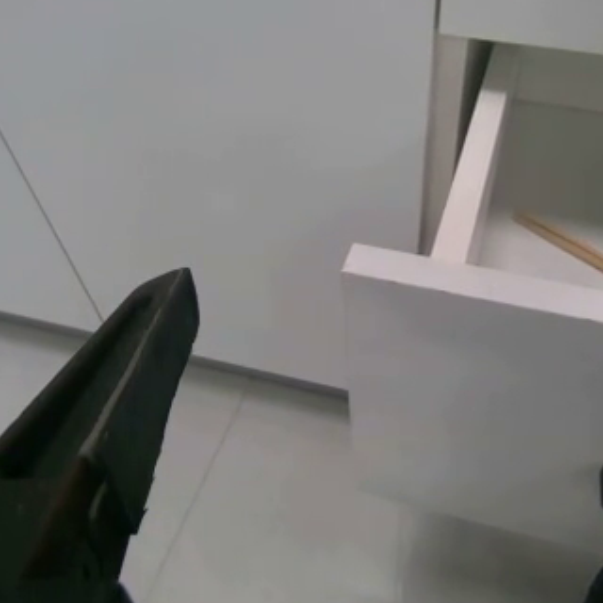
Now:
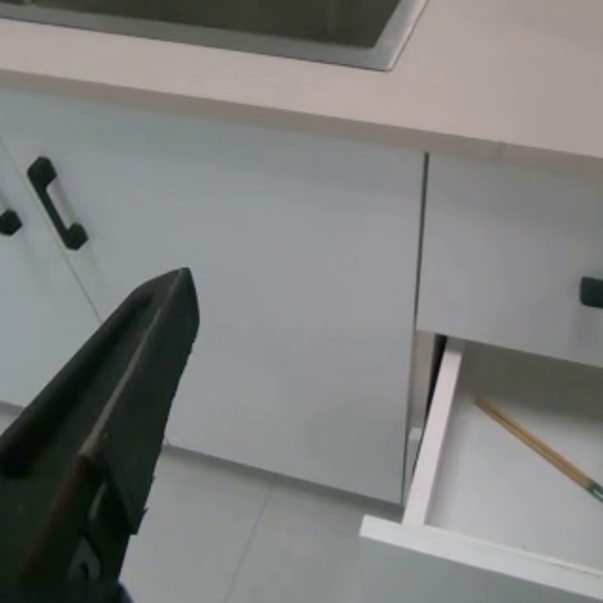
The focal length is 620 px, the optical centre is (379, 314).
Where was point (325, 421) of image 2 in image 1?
[303, 260]
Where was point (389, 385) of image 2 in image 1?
[391, 169]
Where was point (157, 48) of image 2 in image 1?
out of view
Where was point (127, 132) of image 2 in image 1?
out of view
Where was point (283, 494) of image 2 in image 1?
[259, 403]
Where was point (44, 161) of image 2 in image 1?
out of view
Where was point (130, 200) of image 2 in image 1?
out of view
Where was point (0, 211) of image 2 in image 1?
out of view
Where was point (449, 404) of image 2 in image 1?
[487, 136]
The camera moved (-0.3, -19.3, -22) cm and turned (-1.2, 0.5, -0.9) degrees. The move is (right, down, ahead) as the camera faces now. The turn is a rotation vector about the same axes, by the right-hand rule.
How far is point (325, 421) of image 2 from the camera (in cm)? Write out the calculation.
Match in image 1: (303, 260)
Lens distortion: small
With the camera's turn undone = (303, 260) rotated by (1.2, -0.5, 0.9) degrees = (298, 246)
Parallax in y = 246 - 421 = -175 px
Pixels from centre = 246 - 314 = -68 px
Depth = (focal length * move down - pixels from centre * move ahead) / parallax = (620 * (-19.3) - (-68) * (-22)) / (-175) = (-11966 - 1496) / (-175) = -13462 / (-175) = 76.9 cm
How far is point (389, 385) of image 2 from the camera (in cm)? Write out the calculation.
Match in image 1: (391, 169)
Lens distortion: small
With the camera's turn undone = (391, 169) rotated by (1.2, -0.5, 0.9) degrees = (388, 155)
Parallax in y = 155 - 385 = -230 px
Pixels from centre = 155 - 314 = -159 px
Depth = (focal length * move down - pixels from centre * move ahead) / parallax = (620 * (-19.3) - (-159) * (-22)) / (-230) = (-11966 - 3498) / (-230) = -15464 / (-230) = 67.2 cm
